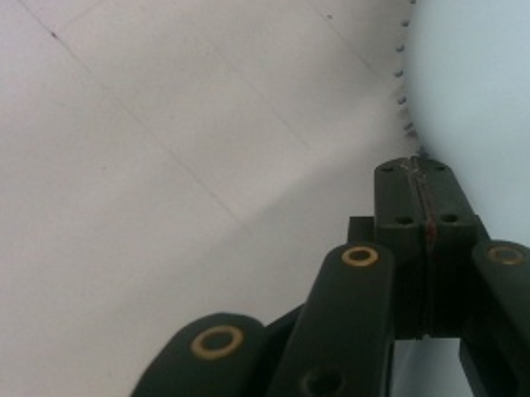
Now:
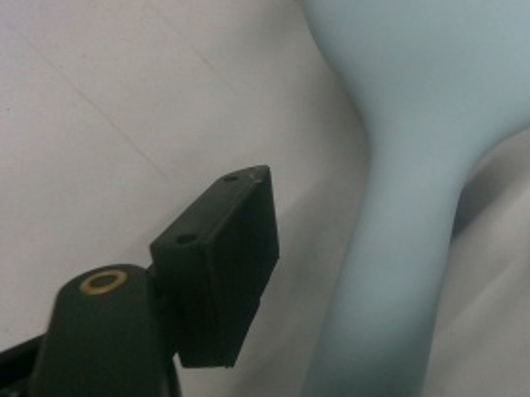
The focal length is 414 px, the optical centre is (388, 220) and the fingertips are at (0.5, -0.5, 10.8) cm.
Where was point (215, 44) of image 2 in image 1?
[294, 106]
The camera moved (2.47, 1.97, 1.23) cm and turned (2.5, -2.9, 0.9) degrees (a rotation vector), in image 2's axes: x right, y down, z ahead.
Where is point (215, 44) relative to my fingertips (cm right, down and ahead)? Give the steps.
Match in image 1: (294, 106)
Lens distortion: small
With the camera's turn undone = (294, 106) rotated by (-2.5, 2.9, -0.9) degrees = (315, 128)
Shift in x = 315 - 215 = 100 px
Pixels from centre = 315 - 388 = -73 px
Depth = (focal length · move right - pixels from centre · move ahead) / shift = (414 · 2.47 - (-73) · 1.23) / 100 = (1022.58 - (-89.79)) / 100 = 1112.37 / 100 = 11.1 cm
Right of the camera = (x - centre x) · depth / focal length = (215 - 388) · 11.1 / 414 = -4.6 cm
Down from the camera = (y - centre y) · depth / focal length = (44 - 220) · 11.1 / 414 = -4.7 cm
From the fingertips = (right, down, depth) - fingertips = (-4.6, -4.7, 11.1) - (0.5, -0.5, 10.8) = (-5.1, -4.2, 0.3) cm
Would the fingertips close on that exact spot? no
